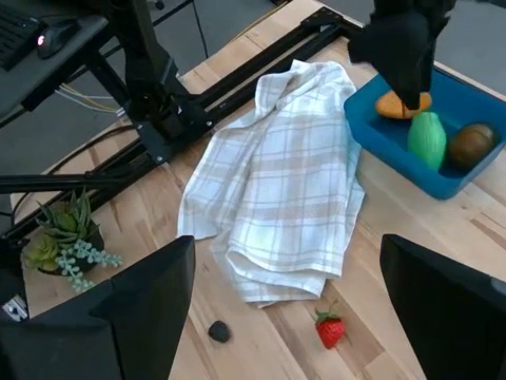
After mirroring the image left-to-right, is the red strawberry at pixel (329, 322) on the left or right side?
A) left
B) right
-> A
To back off from the dark berry, should the gripper head left or right in the camera's view?
A) left
B) right
-> B
Which edge should a side-to-side scan start from, left or right, if the red strawberry at pixel (329, 322) is meant to come ahead of the dark berry?
A) right
B) left
-> A
